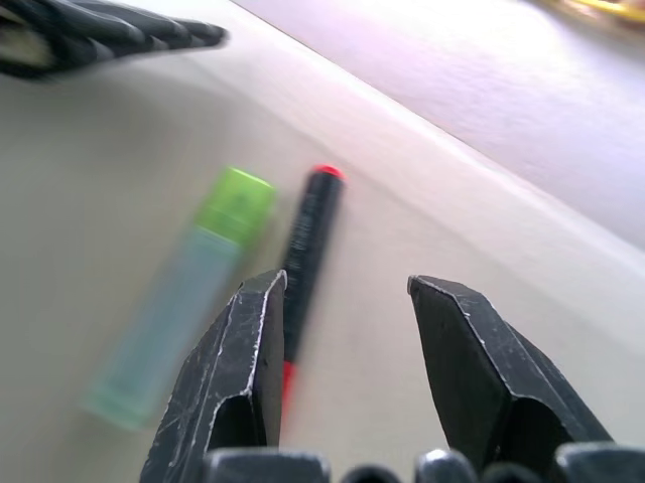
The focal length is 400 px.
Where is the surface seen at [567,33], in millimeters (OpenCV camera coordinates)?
(182, -151, 285)

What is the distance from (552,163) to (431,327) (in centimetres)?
19.6

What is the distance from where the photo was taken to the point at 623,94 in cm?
26.9

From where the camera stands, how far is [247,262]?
0.571 feet

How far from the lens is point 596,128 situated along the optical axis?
252 millimetres

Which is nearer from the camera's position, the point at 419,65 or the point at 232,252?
the point at 232,252

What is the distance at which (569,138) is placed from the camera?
0.801 ft

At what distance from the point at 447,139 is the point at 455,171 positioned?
0.071 feet

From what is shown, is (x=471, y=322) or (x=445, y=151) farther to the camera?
(x=445, y=151)

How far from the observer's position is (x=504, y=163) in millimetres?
227

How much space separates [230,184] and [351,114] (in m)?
0.08

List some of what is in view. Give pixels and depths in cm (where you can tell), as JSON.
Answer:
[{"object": "marker", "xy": [308, 242], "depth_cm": 17.6}, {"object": "highlighter", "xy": [171, 313]}]

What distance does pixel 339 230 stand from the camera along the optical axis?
0.620 feet

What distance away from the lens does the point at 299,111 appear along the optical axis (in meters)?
0.22

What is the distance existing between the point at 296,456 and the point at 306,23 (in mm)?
255

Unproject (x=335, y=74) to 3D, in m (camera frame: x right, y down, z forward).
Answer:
(0.010, -0.098, 0.233)

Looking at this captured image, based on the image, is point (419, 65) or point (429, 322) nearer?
point (429, 322)

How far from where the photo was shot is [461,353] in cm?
7.1
